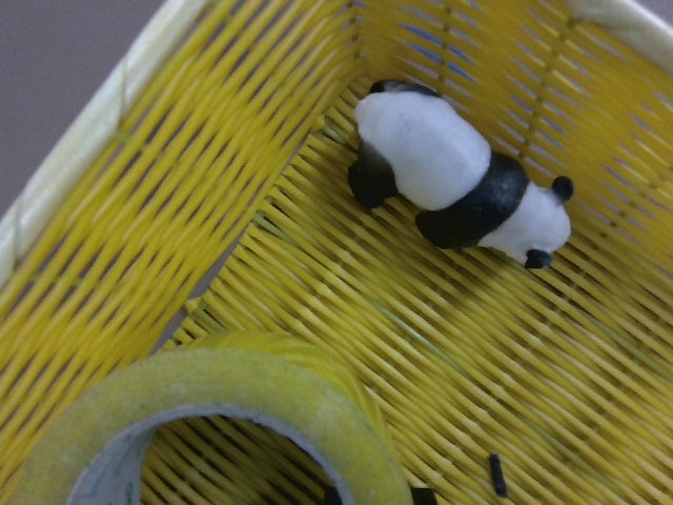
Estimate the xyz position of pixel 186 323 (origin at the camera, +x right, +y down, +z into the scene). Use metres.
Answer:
(-0.059, 0.029, 0.191)

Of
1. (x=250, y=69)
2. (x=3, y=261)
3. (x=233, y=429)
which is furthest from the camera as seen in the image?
(x=233, y=429)

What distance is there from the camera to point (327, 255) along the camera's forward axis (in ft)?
0.63

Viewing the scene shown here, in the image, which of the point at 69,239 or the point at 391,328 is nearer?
the point at 69,239

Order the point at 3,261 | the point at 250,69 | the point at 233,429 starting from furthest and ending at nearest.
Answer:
1. the point at 233,429
2. the point at 250,69
3. the point at 3,261

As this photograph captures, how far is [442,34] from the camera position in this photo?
161mm

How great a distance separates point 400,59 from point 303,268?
0.09 m

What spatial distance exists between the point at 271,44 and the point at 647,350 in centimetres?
17.9

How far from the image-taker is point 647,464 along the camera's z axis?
0.591ft

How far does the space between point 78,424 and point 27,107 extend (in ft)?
0.47

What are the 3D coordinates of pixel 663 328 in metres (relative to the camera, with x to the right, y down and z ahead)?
(0.127, 0.030, 0.188)

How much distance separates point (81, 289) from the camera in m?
0.15

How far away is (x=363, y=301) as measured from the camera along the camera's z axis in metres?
0.19

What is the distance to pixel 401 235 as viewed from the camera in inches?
7.48

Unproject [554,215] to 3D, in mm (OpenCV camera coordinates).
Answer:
(70, -11, 155)

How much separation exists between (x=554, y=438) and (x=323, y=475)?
8.8 cm

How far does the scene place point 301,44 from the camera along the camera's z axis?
16.7 centimetres

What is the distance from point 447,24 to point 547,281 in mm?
101

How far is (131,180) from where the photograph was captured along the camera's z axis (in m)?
0.15

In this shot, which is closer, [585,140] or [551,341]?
[585,140]

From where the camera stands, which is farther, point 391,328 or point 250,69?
point 391,328

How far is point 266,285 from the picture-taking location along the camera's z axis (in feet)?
0.62

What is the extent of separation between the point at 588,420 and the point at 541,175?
0.311ft
